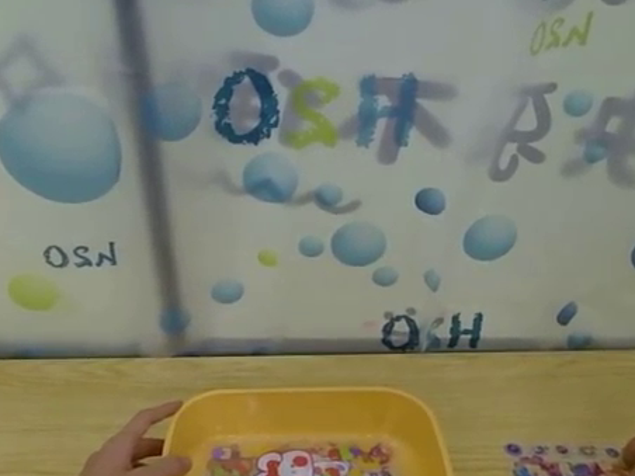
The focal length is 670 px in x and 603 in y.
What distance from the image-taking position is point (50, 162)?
24.63 inches

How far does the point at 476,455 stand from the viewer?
0.663 meters

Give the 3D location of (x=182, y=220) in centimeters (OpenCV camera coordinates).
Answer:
(-14.3, -2.1, 69.7)

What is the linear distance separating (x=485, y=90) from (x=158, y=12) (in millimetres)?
313

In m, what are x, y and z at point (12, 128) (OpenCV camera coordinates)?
(-0.285, -0.114, 0.599)

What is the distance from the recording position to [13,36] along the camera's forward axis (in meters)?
0.561

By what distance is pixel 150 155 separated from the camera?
0.639 meters

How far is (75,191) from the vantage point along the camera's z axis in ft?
2.134

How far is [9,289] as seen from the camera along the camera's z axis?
712 millimetres

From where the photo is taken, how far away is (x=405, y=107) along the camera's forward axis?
2.129 feet

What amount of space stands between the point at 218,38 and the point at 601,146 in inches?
15.63

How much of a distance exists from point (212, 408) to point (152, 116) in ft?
1.023

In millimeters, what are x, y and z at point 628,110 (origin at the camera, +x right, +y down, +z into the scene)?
(300, -138, 670)

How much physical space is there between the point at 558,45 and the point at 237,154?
327 mm

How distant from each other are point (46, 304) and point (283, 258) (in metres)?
0.272

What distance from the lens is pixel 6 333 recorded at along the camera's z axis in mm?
744

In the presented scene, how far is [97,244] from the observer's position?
69.0 cm
